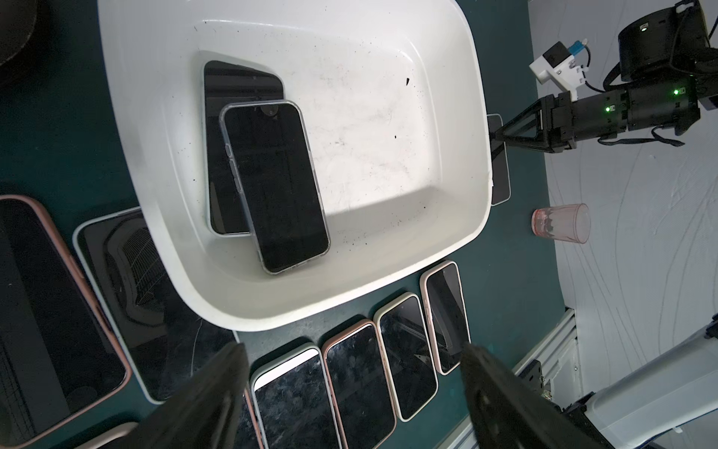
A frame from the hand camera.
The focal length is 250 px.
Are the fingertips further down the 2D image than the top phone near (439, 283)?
Yes.
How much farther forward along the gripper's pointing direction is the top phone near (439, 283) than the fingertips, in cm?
Approx. 22.8 centimeters.
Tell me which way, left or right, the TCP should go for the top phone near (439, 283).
Right.
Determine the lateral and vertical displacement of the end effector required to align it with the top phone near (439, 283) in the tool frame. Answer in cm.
Right: 12.5 centimeters and down: 16.0 centimeters.
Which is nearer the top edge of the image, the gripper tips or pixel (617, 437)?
The gripper tips.
